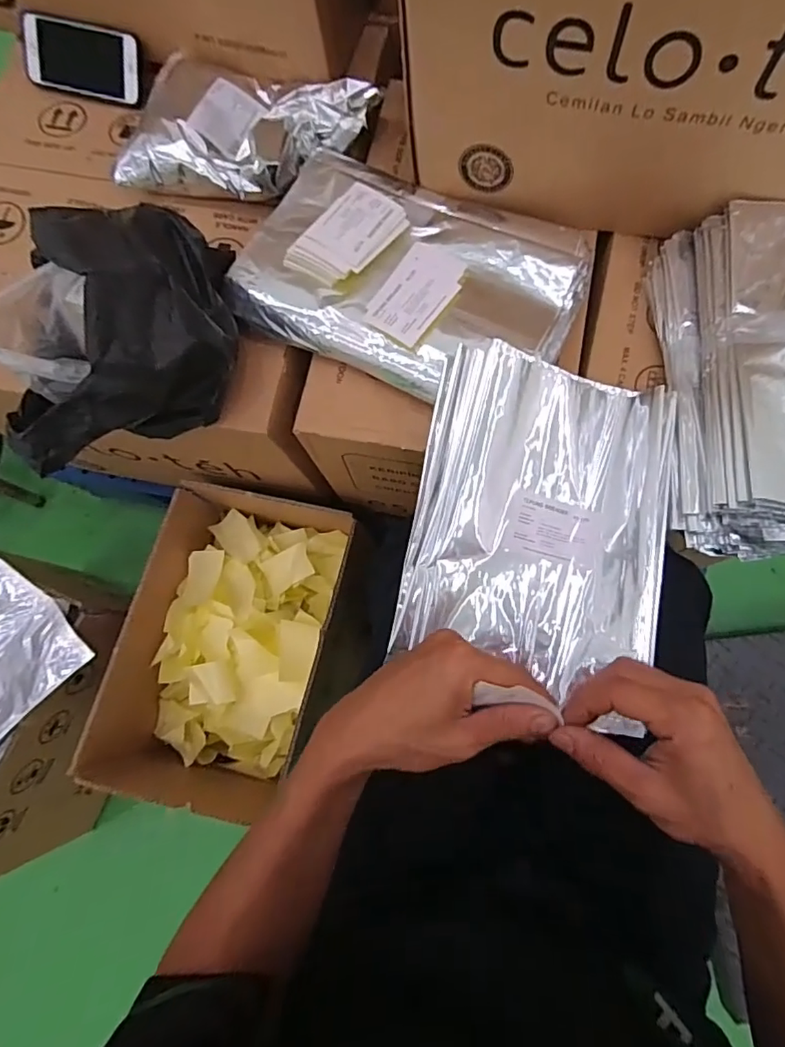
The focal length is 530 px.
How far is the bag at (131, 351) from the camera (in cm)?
45.0
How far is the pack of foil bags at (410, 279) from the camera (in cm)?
50.8
